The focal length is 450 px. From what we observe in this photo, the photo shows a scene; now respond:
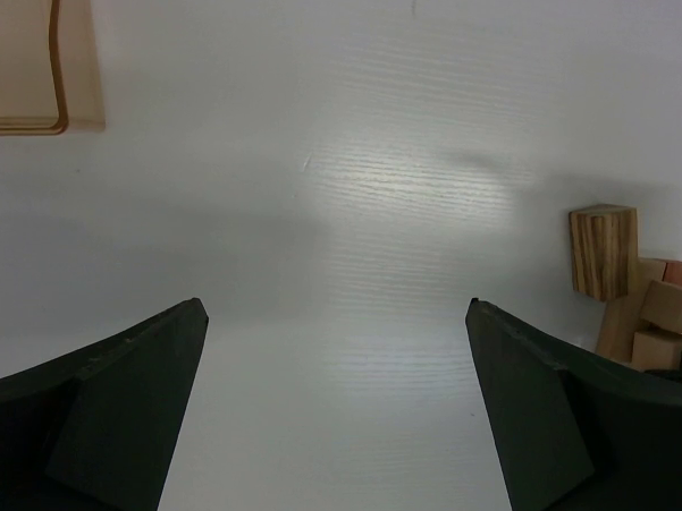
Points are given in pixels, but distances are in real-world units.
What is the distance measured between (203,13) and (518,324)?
0.227 metres

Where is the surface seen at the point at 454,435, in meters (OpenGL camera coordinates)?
(0.085, -0.134, -0.328)

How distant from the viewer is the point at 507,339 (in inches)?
4.26

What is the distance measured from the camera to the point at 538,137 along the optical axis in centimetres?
28.9

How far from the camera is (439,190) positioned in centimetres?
28.4

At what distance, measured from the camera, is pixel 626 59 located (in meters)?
0.288

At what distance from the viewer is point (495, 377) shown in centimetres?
11.8

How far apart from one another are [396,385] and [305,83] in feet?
0.677

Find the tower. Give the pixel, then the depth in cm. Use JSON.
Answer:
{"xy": [673, 311], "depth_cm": 29.3}

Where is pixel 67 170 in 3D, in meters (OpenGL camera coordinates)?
(-0.148, 0.046, -0.242)

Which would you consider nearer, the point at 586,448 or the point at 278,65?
the point at 586,448

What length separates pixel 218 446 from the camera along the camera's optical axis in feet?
0.965

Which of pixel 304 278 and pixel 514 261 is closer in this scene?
pixel 304 278

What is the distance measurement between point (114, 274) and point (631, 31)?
1.182 ft

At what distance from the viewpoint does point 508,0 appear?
0.265 meters

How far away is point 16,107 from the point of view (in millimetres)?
229

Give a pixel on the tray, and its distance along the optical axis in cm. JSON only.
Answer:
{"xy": [32, 61], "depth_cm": 22.5}

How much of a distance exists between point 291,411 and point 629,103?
1.020 feet

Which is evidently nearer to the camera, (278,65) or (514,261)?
(278,65)
